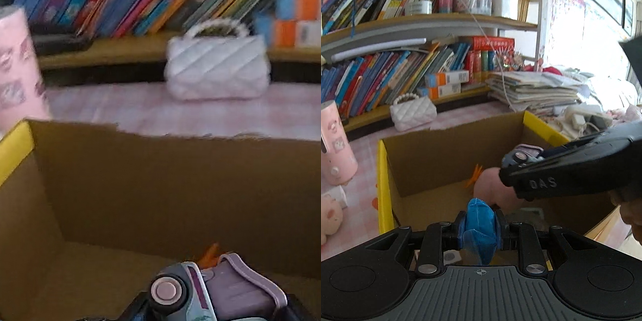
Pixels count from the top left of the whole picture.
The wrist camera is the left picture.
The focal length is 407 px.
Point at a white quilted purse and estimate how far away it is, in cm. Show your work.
Pixel: (216, 63)
Edges: (167, 61), (268, 57)
Span in pixels = √((268 - 167)² + (61 - 57)²) = 101 px
Physical span ≈ 12.2 cm
Depth = focal length · physical span / span in pixels = 407 · 12.2 / 101 = 49.2 cm
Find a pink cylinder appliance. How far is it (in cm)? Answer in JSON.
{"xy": [7, 69], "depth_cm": 34.6}
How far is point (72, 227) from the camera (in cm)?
30.3
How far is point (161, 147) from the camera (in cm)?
23.3
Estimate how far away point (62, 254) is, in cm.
31.0
